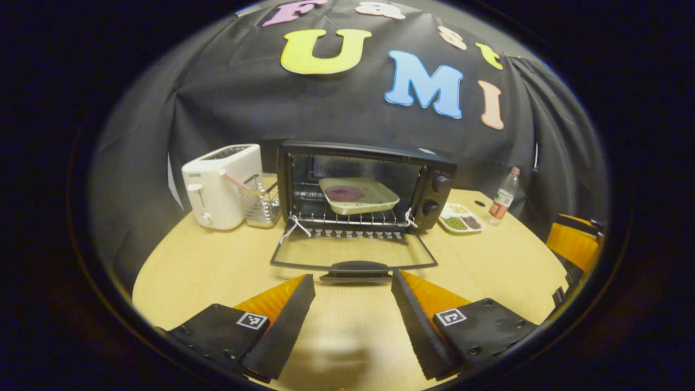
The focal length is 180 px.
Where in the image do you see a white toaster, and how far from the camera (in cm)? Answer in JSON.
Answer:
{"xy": [218, 184], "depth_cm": 27.3}

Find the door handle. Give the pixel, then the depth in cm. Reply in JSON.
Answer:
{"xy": [355, 267], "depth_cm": 25.6}

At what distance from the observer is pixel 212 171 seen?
0.252 meters

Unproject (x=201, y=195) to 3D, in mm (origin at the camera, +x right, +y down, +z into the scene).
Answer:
(-307, -10, 269)

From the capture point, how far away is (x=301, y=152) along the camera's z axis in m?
0.286

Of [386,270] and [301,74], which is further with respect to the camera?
[301,74]

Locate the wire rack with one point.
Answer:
[350, 220]

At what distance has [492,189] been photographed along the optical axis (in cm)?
74.0

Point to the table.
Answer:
(206, 271)

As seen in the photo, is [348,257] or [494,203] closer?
[348,257]

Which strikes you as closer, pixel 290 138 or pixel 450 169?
pixel 450 169

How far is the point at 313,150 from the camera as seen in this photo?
28.2 cm

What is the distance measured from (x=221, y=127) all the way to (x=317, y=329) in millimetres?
771

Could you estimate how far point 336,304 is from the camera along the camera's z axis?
218 millimetres

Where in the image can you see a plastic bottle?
[501,196]

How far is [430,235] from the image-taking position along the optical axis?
392 millimetres

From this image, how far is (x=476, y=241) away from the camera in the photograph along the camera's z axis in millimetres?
367

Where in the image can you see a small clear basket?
(263,200)

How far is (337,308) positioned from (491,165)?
978 millimetres

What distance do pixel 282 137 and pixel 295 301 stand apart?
607 mm

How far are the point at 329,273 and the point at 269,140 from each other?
0.553 metres

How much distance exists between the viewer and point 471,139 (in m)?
0.606

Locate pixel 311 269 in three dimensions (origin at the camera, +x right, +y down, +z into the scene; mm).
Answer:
(-56, 123, 243)
